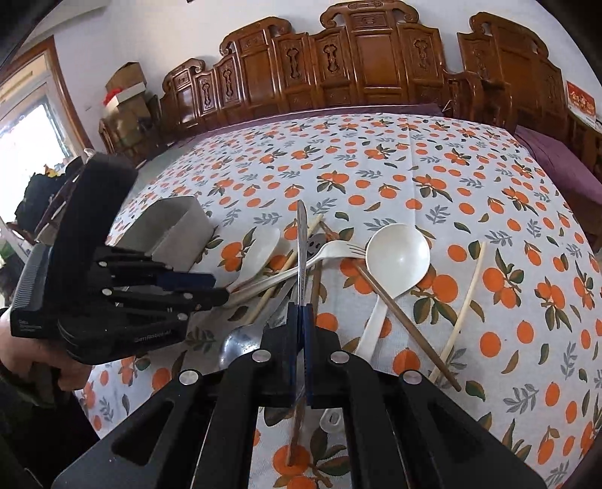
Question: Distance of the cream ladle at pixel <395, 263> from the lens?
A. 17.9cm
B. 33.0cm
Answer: A

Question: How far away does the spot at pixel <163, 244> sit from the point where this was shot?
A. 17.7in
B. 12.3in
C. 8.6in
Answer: C

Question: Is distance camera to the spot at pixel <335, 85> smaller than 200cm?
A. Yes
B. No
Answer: A

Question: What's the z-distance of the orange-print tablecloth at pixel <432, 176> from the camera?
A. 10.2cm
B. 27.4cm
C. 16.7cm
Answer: B

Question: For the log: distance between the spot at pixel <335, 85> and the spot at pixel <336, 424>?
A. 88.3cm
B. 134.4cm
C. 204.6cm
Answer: B

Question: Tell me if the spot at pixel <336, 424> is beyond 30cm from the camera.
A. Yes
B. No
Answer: B

